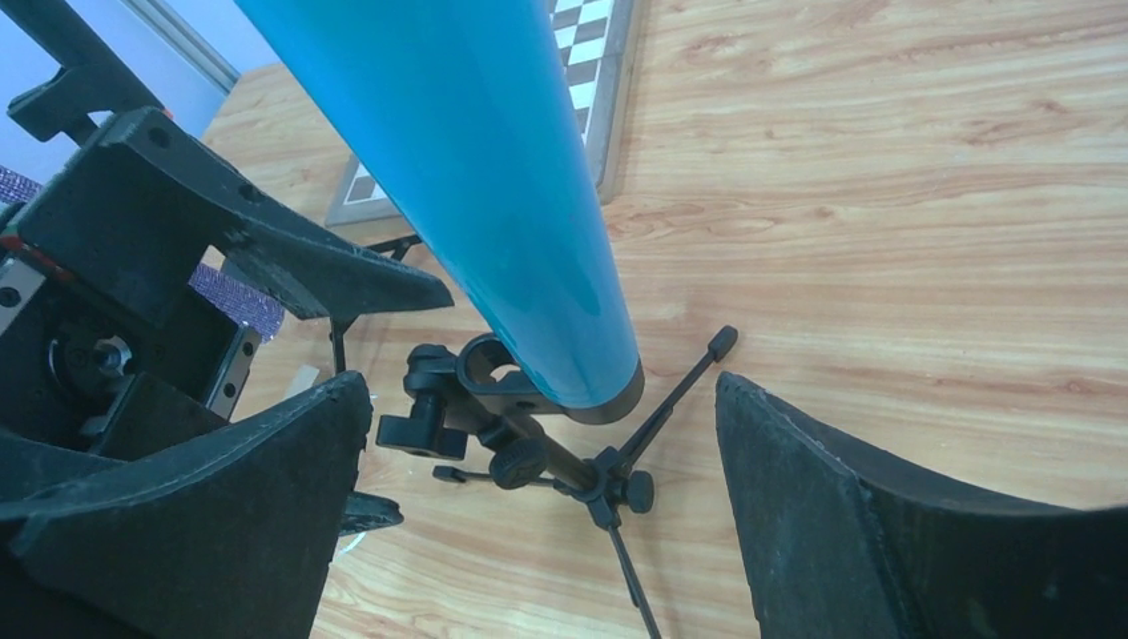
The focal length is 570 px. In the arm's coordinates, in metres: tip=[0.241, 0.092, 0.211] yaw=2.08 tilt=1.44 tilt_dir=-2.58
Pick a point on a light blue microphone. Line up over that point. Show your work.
Light blue microphone: at (432, 76)
Where the gripper would land: (535, 385)
Gap right in the picture ~ 0.028 m, after correcting for the viewing angle (in raw pixels, the point is left of the landing spot)
Gap up in the picture ~ -0.002 m
Picture right, in the arm's axes = (cos(yaw), sin(yaw)) = (cos(2.08), sin(2.08)) = (-0.487, 0.873)
Picture up, in the arm's axes = (-sin(yaw), cos(yaw)) = (-0.873, -0.487)
Move = gap right * picture right + gap up * picture up = 0.028 * (-0.487, 0.873) + (-0.002) * (-0.873, -0.487) = (-0.012, 0.025) m
New position = tip + move = (0.241, 0.092) + (-0.012, 0.025) = (0.229, 0.117) m
Length of the move = sqrt((-0.012)**2 + 0.025**2) = 0.028 m
Lined up already (within 0.02 m)? 0.028 >= 0.02, so no
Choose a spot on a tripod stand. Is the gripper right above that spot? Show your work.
Tripod stand: at (467, 405)
Where the gripper would land: (535, 385)
Gap right in the picture ~ -0.036 m
Gap up in the picture ~ 0.010 m, after correcting for the viewing angle (in raw pixels, the point is below the landing spot)
Picture right, in the arm's axes = (cos(yaw), sin(yaw)) = (cos(2.08), sin(2.08)) = (-0.487, 0.873)
Picture up, in the arm's axes = (-sin(yaw), cos(yaw)) = (-0.873, -0.487)
Move = gap right * picture right + gap up * picture up = -0.036 * (-0.487, 0.873) + 0.010 * (-0.873, -0.487) = (0.009, -0.036) m
New position = tip + move = (0.241, 0.092) + (0.009, -0.036) = (0.250, 0.056) m
Length of the move = sqrt(0.009**2 + (-0.036)**2) = 0.037 m
Lined up (within 0.02 m)? 0.037 >= 0.02, so no
